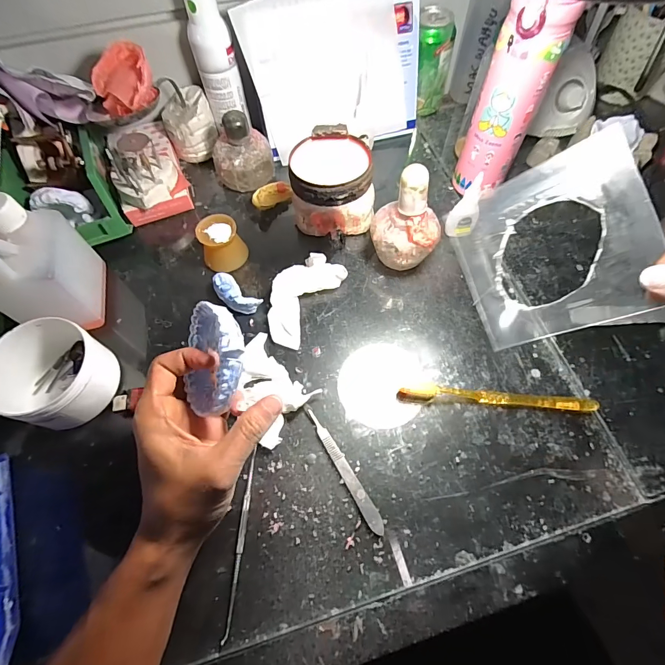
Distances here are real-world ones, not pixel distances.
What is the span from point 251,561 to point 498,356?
0.993ft

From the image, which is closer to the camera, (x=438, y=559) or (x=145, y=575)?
(x=145, y=575)

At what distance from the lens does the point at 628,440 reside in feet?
1.144

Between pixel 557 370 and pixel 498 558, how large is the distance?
19.0 centimetres

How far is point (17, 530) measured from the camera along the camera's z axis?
1.043 ft

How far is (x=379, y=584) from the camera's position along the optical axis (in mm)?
301

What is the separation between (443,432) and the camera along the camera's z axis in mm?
353

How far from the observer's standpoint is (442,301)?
0.421 meters

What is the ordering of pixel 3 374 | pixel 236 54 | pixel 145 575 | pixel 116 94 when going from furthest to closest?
pixel 236 54 → pixel 116 94 → pixel 3 374 → pixel 145 575

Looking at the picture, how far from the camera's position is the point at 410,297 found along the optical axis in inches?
16.68

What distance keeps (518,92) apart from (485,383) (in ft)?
0.950

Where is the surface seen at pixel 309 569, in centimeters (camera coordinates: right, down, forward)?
(-1.9, 19.4, 30.5)

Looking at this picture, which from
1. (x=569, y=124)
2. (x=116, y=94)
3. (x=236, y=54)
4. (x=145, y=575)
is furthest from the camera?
(x=569, y=124)

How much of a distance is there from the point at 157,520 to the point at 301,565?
0.130 metres

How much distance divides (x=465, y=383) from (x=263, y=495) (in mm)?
220

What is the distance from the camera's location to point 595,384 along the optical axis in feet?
1.225

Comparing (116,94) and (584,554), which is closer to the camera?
(584,554)

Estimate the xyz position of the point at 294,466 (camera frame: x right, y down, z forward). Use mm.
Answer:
(-35, 123, 342)

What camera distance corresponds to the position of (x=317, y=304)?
422 mm

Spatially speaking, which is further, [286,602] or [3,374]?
[3,374]

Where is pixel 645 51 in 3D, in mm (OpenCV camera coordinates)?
(423, -380, 503)

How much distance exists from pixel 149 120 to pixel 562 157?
1.679 ft

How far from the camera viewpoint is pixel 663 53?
19.61 inches
